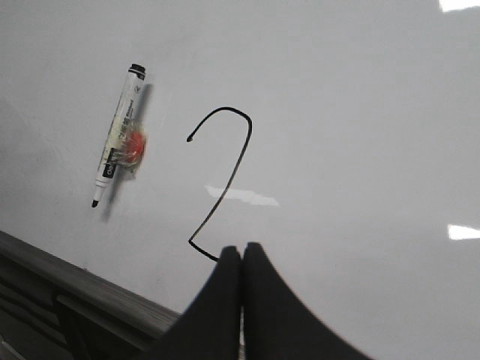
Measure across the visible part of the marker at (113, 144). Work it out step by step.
Physical size ≈ 13.9 cm
Endpoints: (94, 206), (140, 65)
Size in the image = sqrt((140 - 94)^2 + (206 - 65)^2) = 148 px
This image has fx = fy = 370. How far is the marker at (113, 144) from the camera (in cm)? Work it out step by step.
Distance = focal length * physical size / size in the image = 370 * 13.9 / 148 = 34.8 cm
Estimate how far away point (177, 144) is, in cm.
33.0
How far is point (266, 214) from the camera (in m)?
0.270
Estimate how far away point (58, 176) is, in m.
0.426
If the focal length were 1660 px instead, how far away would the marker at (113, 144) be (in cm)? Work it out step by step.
Distance = focal length * physical size / size in the image = 1660 * 13.9 / 148 = 155.9 cm
